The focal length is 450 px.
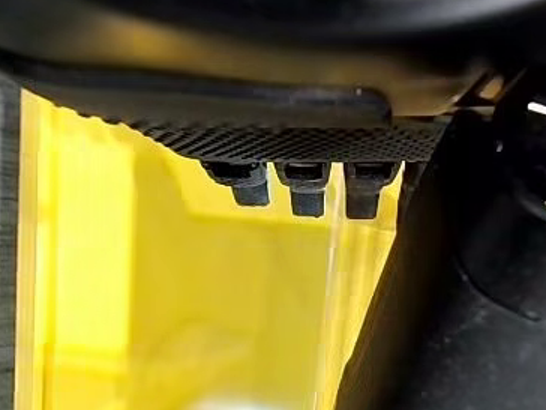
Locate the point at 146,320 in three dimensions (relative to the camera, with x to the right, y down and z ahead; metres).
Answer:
(-0.139, 0.130, 0.520)

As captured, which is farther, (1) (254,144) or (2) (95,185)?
(2) (95,185)

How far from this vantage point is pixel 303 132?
88mm

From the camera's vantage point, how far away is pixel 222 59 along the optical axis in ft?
0.185

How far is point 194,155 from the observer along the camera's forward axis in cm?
11.3

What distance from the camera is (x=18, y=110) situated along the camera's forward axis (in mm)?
624

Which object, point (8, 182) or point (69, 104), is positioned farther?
point (8, 182)

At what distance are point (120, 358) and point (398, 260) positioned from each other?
501 millimetres

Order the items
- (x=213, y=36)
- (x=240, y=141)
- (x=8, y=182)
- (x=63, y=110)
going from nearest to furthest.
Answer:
1. (x=213, y=36)
2. (x=240, y=141)
3. (x=63, y=110)
4. (x=8, y=182)

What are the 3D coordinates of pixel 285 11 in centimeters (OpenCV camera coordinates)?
(0.2, -2.0, 4.9)

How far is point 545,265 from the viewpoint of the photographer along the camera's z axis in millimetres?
52

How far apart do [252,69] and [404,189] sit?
0.295 feet

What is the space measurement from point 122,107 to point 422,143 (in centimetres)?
5.5

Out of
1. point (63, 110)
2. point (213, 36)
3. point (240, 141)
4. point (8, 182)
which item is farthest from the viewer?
point (8, 182)

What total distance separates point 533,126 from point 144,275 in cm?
49.4

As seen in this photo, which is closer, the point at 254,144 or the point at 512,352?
the point at 512,352

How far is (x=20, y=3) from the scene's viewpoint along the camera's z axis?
5.5 cm

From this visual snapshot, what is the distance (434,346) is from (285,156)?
0.061 meters

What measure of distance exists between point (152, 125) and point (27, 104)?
424mm

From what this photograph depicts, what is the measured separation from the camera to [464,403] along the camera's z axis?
0.063 m

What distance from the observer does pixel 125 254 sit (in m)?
0.493

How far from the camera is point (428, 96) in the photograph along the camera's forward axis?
2.32 inches

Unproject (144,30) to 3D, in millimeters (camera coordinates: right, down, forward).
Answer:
(-14, -19, 54)
